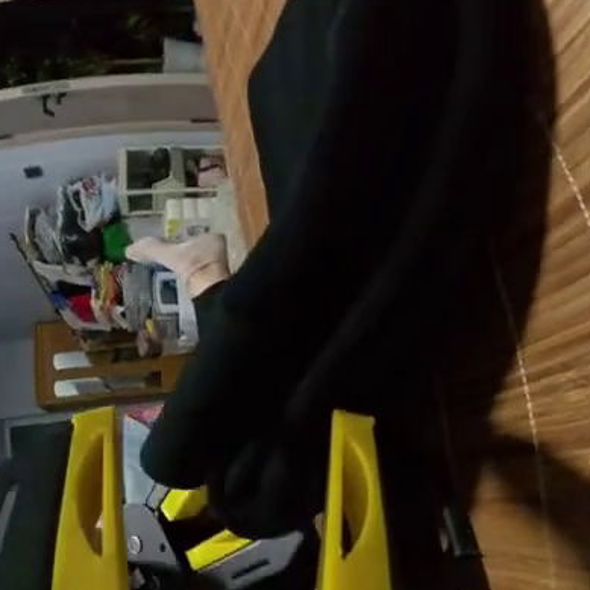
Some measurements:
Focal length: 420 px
* **the surface at 15,367 camera distance (m):** 4.31
* **depth at the surface at 50,568 (m):** 0.06
* **distance from camera to the surface at 119,62 (m):** 2.92
* **foreground pick, the surface at 143,152 vs the surface at 173,53:** surface at 143,152
* **measured depth of the surface at 59,219 (m):** 2.39
